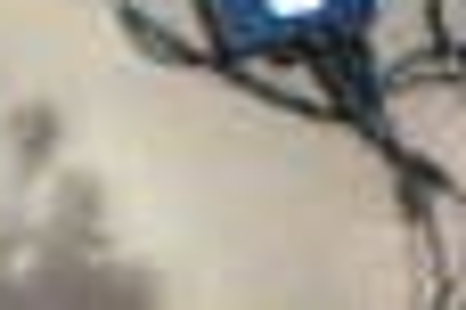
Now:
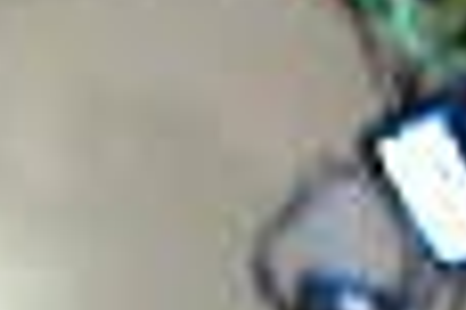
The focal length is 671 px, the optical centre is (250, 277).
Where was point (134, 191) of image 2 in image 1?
out of view
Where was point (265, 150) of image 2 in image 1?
out of view
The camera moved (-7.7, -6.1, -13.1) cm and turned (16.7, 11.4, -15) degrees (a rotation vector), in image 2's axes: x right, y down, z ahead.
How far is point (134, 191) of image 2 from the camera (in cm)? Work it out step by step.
Match in image 1: out of view, so can't triangulate
Depth by eye ≈ 38.3 cm
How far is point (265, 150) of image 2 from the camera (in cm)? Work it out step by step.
Match in image 1: out of view, so can't triangulate
Depth by eye ≈ 44.4 cm
